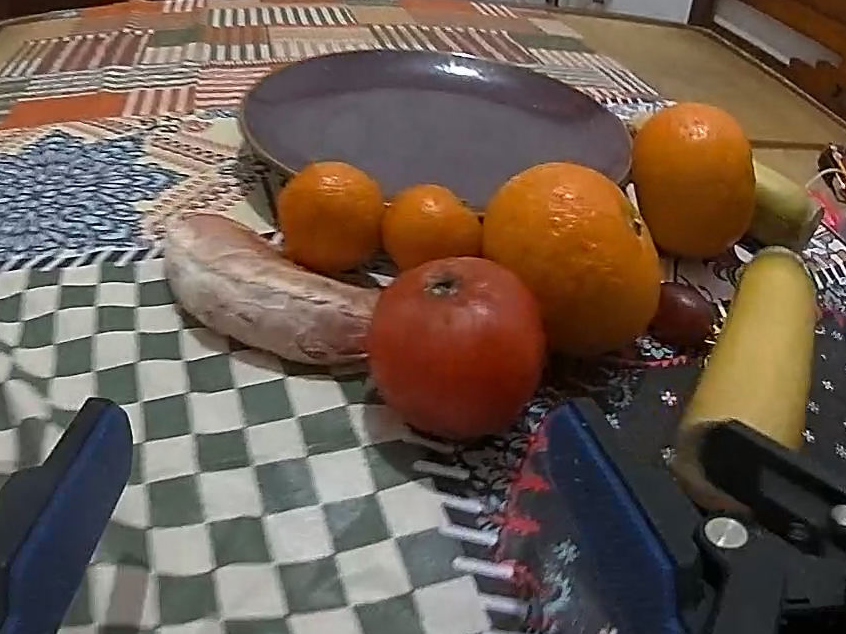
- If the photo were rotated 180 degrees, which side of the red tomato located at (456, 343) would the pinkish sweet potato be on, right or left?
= right
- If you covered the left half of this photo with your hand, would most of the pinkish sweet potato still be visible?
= no
